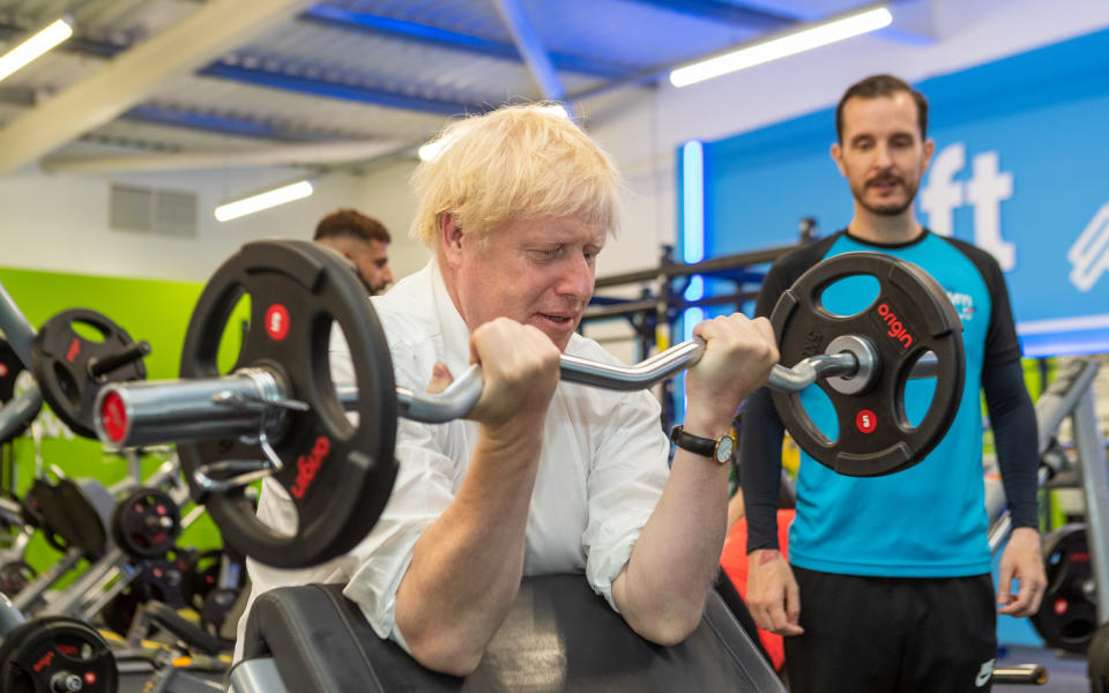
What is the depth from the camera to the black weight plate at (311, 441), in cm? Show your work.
Edge pixels: (287, 239), (287, 569)
Real size parallel to the image plane ~ 28.3 cm
Apparent size = 569 - 239 = 330 px
Focal length ~ 1110 px
Depth = focal length * real size / apparent size = 1110 * 28.3 / 330 = 95.2 cm
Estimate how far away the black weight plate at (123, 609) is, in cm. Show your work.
Edge pixels: (136, 581), (109, 630)
Real size parallel to the image plane ~ 30.7 cm
Apparent size = sqrt((136 - 109)**2 + (630 - 581)**2) = 56 px
Depth = focal length * real size / apparent size = 1110 * 30.7 / 56 = 608.5 cm
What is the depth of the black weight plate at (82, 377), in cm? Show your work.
Edge pixels: (145, 341), (71, 431)
Real size parallel to the image plane ~ 24.3 cm
Apparent size = sqrt((145 - 71)**2 + (431 - 341)**2) = 117 px
Depth = focal length * real size / apparent size = 1110 * 24.3 / 117 = 230.5 cm
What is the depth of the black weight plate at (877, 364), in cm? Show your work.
Edge pixels: (865, 251), (865, 478)
Real size parallel to the image plane ~ 29.4 cm
Apparent size = 478 - 251 = 227 px
Depth = focal length * real size / apparent size = 1110 * 29.4 / 227 = 143.8 cm
